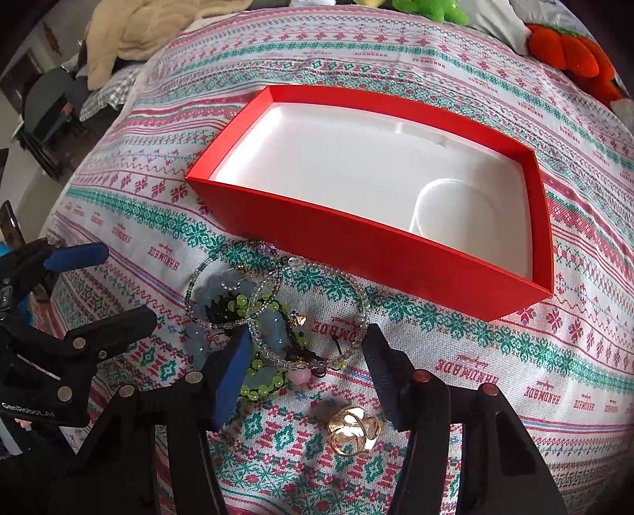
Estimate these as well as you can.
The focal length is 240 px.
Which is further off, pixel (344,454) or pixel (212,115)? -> pixel (212,115)
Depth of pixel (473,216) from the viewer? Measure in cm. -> 10.2
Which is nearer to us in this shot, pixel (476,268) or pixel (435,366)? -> pixel (476,268)
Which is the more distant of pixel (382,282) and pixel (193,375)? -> pixel (382,282)
